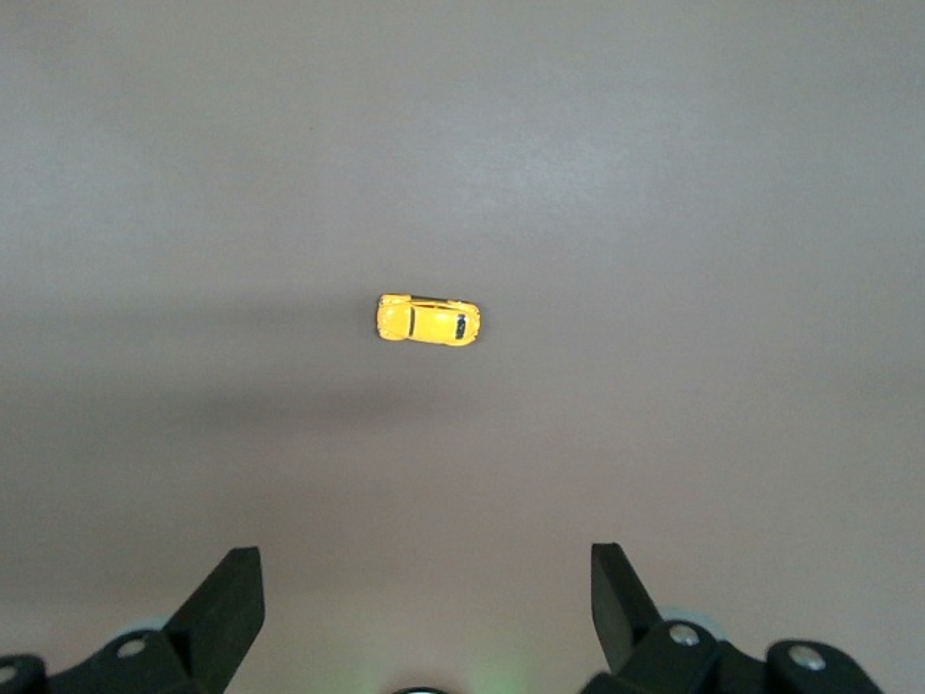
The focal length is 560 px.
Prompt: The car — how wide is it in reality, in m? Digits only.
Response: 0.047

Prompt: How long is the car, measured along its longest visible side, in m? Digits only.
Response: 0.106

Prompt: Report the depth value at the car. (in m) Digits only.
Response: 0.572

